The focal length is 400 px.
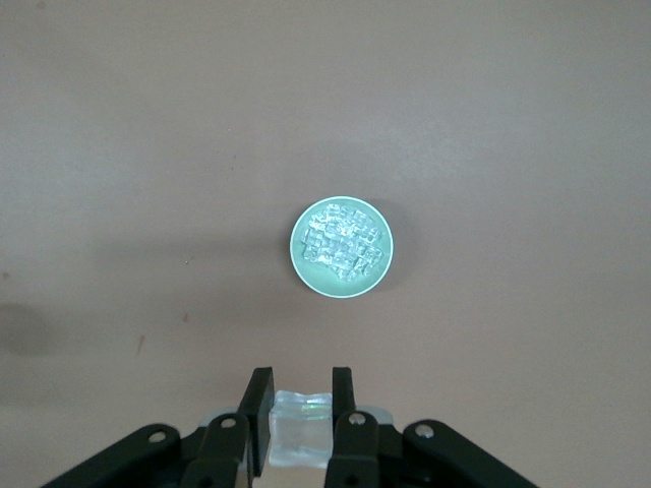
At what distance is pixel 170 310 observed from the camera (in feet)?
1.939

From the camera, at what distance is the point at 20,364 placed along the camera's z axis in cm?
61.3

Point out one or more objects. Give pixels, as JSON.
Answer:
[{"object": "clear ice cube", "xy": [302, 427]}]

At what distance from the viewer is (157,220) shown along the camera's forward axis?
57.1cm

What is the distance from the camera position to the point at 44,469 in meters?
0.639

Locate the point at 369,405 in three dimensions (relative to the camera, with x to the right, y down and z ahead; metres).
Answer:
(0.064, 0.246, 0.604)

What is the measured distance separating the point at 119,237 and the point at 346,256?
335mm

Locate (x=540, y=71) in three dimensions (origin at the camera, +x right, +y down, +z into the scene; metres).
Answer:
(0.285, -0.233, 0.522)

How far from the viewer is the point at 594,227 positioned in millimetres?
550

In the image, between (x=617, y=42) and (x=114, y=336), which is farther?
(x=114, y=336)

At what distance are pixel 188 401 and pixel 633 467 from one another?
0.696m

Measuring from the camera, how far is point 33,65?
54.5 cm

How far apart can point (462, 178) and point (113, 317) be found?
0.555m

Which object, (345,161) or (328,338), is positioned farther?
(328,338)

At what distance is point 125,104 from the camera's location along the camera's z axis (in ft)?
1.800

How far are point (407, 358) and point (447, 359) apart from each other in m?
0.059

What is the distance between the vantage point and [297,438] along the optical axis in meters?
0.149

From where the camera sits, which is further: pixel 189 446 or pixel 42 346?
pixel 42 346
